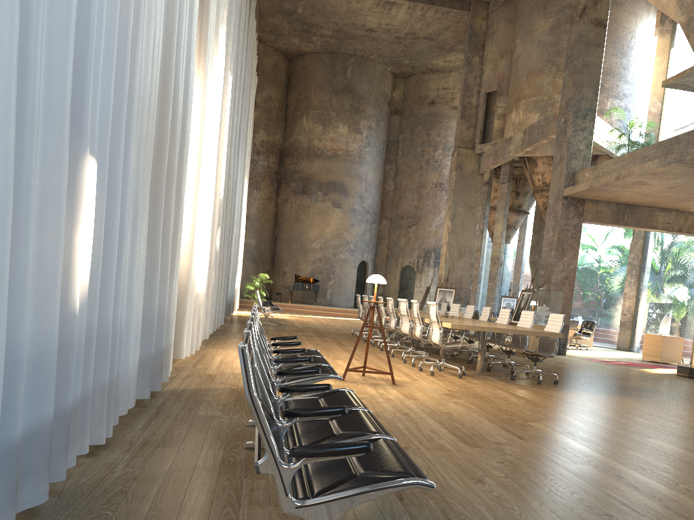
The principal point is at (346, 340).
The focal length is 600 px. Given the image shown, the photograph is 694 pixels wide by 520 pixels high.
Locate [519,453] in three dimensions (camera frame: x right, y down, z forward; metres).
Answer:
(1.24, 0.82, 4.28)

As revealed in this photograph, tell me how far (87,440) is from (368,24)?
79.3 ft

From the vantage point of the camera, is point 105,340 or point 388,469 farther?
point 105,340

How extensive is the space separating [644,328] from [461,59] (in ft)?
63.9

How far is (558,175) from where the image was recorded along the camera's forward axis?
1468 centimetres

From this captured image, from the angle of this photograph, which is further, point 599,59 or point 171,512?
point 599,59

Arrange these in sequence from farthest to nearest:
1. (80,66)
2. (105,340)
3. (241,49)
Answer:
(241,49), (105,340), (80,66)

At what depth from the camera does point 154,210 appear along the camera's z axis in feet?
14.4

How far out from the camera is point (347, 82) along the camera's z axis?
26514 millimetres

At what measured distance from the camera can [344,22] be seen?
23.3 m

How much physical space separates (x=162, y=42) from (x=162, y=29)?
0.12 metres

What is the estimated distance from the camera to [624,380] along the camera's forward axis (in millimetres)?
10199

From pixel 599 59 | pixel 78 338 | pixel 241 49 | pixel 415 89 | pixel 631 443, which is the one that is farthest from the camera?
pixel 415 89

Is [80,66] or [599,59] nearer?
[80,66]

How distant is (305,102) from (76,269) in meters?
26.5

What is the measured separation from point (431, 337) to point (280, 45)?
22.2m

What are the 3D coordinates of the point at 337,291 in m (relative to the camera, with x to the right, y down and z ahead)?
(-0.42, -2.25, 27.37)

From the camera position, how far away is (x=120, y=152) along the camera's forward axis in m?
3.10

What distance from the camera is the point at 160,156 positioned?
436 centimetres

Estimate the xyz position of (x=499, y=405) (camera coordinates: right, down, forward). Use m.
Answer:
(1.61, 0.69, 6.29)

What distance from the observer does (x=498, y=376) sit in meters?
9.00

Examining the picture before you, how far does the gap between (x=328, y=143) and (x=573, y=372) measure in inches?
753

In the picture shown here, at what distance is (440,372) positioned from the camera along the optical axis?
8.73 metres
